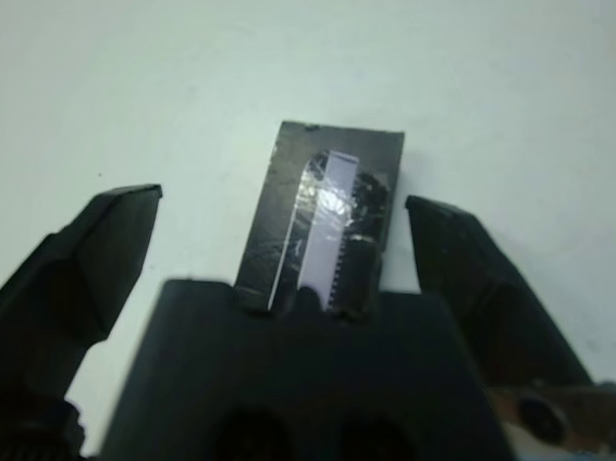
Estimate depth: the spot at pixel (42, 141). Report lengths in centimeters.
20.8cm.
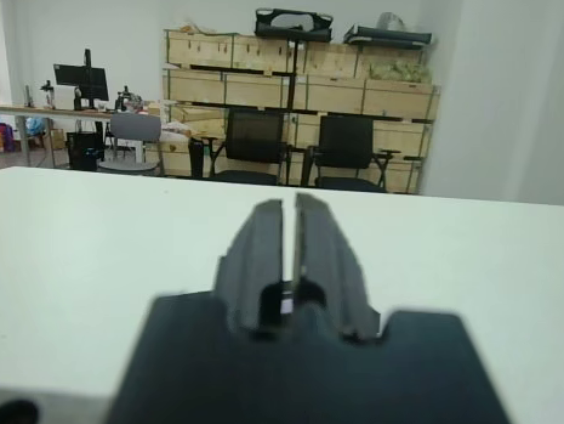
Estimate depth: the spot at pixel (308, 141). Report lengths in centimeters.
249.0cm.
